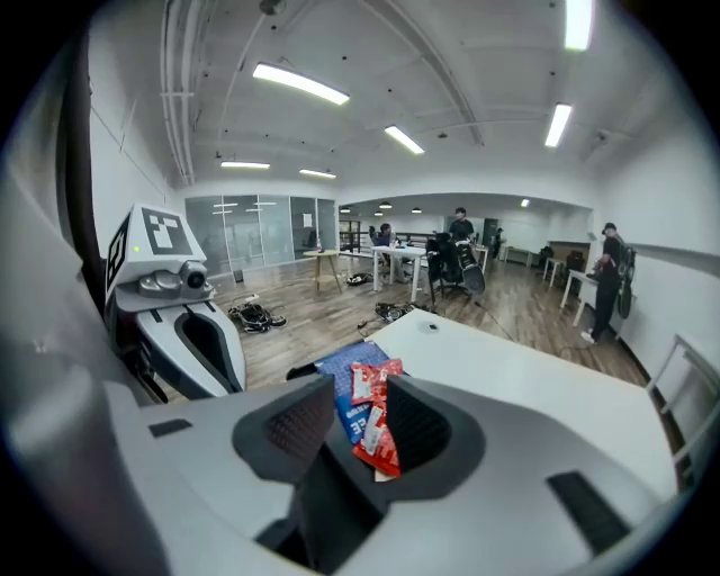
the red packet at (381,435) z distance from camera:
13.4cm
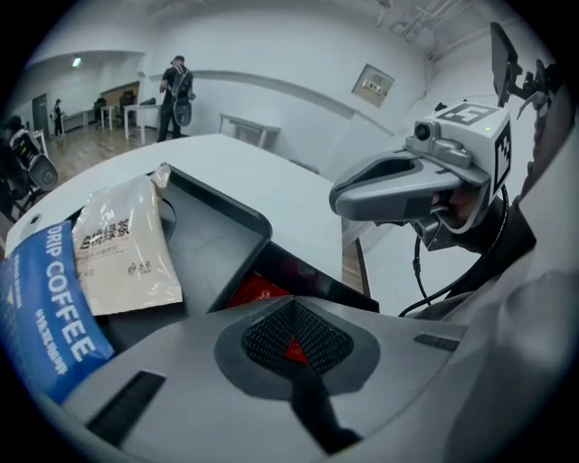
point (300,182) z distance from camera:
46.4cm
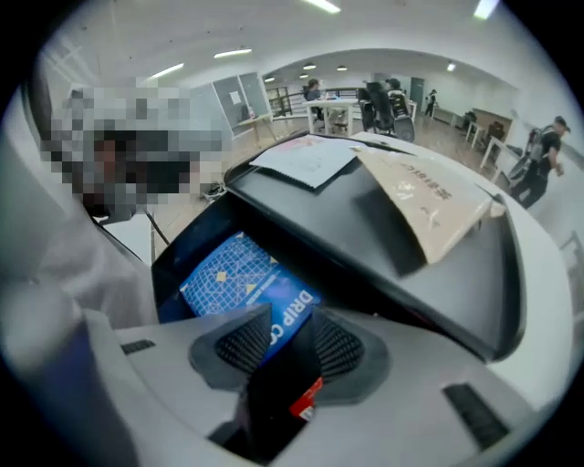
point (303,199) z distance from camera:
9.1cm
